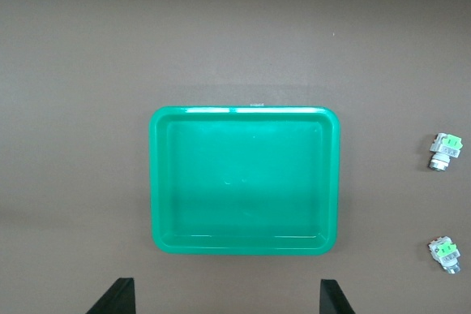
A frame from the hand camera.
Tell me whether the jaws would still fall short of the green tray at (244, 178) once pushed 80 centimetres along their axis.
nope

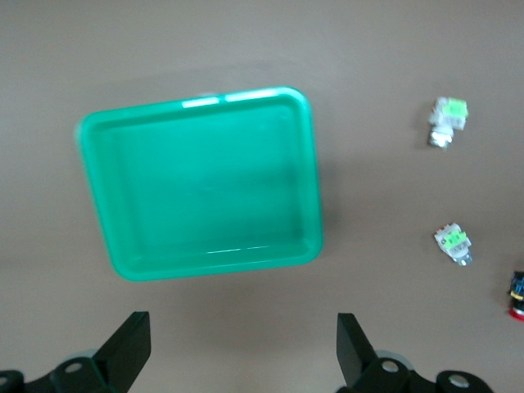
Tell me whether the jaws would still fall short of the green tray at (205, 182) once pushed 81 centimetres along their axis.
nope

